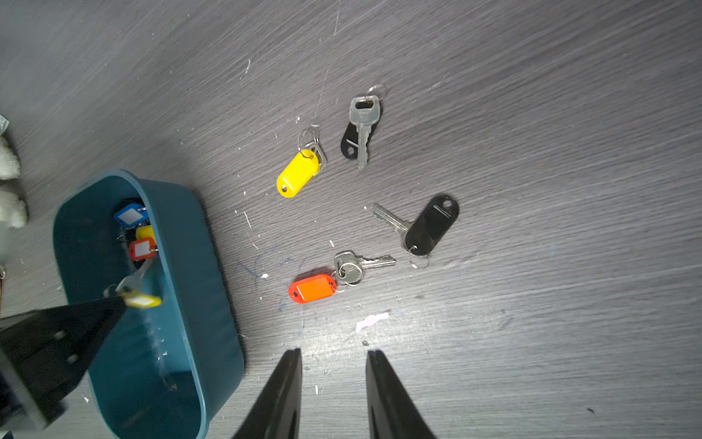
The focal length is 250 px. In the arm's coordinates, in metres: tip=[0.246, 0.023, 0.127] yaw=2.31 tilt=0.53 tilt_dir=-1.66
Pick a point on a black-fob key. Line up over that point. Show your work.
Black-fob key: pixel (420, 233)
Spot straight below the gripper: (396, 274)
Offset right in the picture ~ 0.018 m
Offset up in the picture ~ 0.033 m
Picture right, in the arm's axes = (cos(yaw), sin(yaw)) = (cos(2.31), sin(2.31)) = (-0.674, 0.739)
Picture up, in the arm's axes = (-sin(yaw), cos(yaw)) = (-0.739, -0.674)
Move = offset right * picture right + offset up * picture up = 0.018 * (-0.674, 0.739) + 0.033 * (-0.739, -0.674) = (-0.037, -0.009) m
New position = tip + move = (0.246, 0.023) + (-0.037, -0.009) = (0.209, 0.014) m
Distance to move = sqrt((-0.037)**2 + (-0.009)**2) = 0.038 m
Lined up before the move (within 0.02 m)? 0.038 >= 0.02, so no
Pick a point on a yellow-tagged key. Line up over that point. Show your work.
Yellow-tagged key: pixel (308, 162)
Spot straight below the gripper: (396, 274)
Offset right in the picture ~ -0.077 m
Offset up in the picture ~ 0.088 m
Picture right, in the arm's axes = (cos(yaw), sin(yaw)) = (cos(2.31), sin(2.31)) = (-0.674, 0.739)
Picture up, in the arm's axes = (-sin(yaw), cos(yaw)) = (-0.739, -0.674)
Move = offset right * picture right + offset up * picture up = -0.077 * (-0.674, 0.739) + 0.088 * (-0.739, -0.674) = (-0.013, -0.116) m
New position = tip + move = (0.246, 0.023) + (-0.013, -0.116) = (0.233, -0.093) m
Distance to move = sqrt((-0.013)**2 + (-0.116)**2) = 0.117 m
Lined up before the move (within 0.02 m)? 0.117 >= 0.02, so no
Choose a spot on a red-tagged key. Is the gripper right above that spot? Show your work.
Red-tagged key: pixel (318, 287)
Spot straight below the gripper: (396, 274)
Offset right in the picture ~ -0.069 m
Offset up in the picture ~ -0.017 m
Picture right, in the arm's axes = (cos(yaw), sin(yaw)) = (cos(2.31), sin(2.31)) = (-0.674, 0.739)
Picture up, in the arm's axes = (-sin(yaw), cos(yaw)) = (-0.739, -0.674)
Move = offset right * picture right + offset up * picture up = -0.069 * (-0.674, 0.739) + (-0.017) * (-0.739, -0.674) = (0.059, -0.040) m
New position = tip + move = (0.246, 0.023) + (0.059, -0.040) = (0.305, -0.017) m
Distance to move = sqrt(0.059**2 + (-0.040)**2) = 0.071 m
Lined up (within 0.02 m)? 0.071 >= 0.02, so no
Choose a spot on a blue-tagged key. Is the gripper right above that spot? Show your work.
Blue-tagged key: pixel (132, 214)
Spot straight below the gripper: (396, 274)
Offset right in the picture ~ -0.295 m
Offset up in the picture ~ 0.040 m
Picture right, in the arm's axes = (cos(yaw), sin(yaw)) = (cos(2.31), sin(2.31)) = (-0.674, 0.739)
Picture up, in the arm's axes = (-sin(yaw), cos(yaw)) = (-0.739, -0.674)
Move = offset right * picture right + offset up * picture up = -0.295 * (-0.674, 0.739) + 0.040 * (-0.739, -0.674) = (0.169, -0.245) m
New position = tip + move = (0.246, 0.023) + (0.169, -0.245) = (0.415, -0.222) m
Distance to move = sqrt(0.169**2 + (-0.245)**2) = 0.298 m
Lined up (within 0.02 m)? 0.298 >= 0.02, so no
